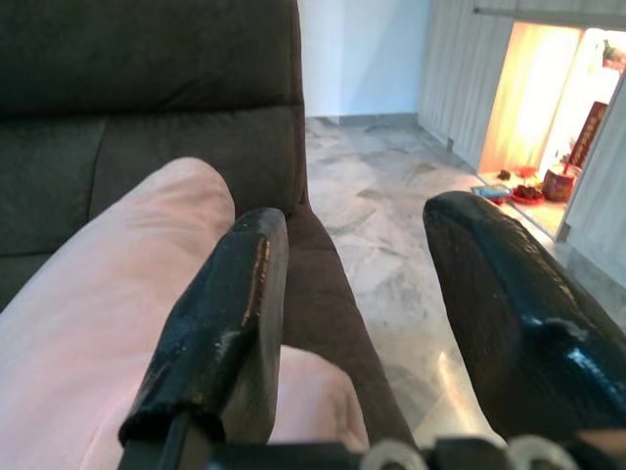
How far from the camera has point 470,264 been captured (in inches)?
2.88

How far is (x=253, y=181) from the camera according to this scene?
0.61 metres

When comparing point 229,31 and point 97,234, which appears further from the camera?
point 229,31

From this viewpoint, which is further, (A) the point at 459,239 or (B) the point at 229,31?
(B) the point at 229,31

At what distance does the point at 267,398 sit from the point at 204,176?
0.34 m

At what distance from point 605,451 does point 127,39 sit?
23.70 inches

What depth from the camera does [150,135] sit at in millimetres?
574

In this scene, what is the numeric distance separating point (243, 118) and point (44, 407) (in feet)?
1.62

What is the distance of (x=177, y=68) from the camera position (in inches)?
21.18

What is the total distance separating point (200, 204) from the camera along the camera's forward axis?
1.175 feet

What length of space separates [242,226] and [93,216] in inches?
23.19

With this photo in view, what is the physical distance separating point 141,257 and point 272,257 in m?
0.21

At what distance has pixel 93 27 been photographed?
500 mm

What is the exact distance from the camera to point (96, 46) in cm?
50.9

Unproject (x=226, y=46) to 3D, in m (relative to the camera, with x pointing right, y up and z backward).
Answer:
(-0.115, 0.247, -0.540)

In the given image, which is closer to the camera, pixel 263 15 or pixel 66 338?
pixel 66 338

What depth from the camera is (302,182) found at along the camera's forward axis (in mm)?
691

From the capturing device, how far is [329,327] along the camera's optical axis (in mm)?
457

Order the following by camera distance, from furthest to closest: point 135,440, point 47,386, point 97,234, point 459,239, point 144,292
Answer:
point 97,234 > point 144,292 > point 47,386 > point 459,239 > point 135,440

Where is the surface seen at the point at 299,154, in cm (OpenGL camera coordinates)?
(-1.8, 12.0, -65.8)

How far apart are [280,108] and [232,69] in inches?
3.75

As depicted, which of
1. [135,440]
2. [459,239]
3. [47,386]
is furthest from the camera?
[47,386]

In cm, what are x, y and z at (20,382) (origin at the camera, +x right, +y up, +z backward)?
(-13.4, -7.3, -18.1)
